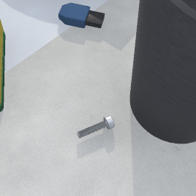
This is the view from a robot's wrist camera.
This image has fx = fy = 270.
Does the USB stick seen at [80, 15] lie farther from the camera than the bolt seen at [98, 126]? Yes.
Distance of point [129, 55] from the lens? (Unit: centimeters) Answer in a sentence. From the lens, point [129, 55] is about 18.7 centimeters away.
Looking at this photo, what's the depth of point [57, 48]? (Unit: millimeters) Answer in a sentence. The z-distance from the camera to point [57, 48] is 185 millimeters.
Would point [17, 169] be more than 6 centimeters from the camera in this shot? Yes.
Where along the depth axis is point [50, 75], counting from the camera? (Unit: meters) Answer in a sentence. In this image, the depth of point [50, 75] is roughly 0.174 meters.
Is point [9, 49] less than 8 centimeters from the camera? No.
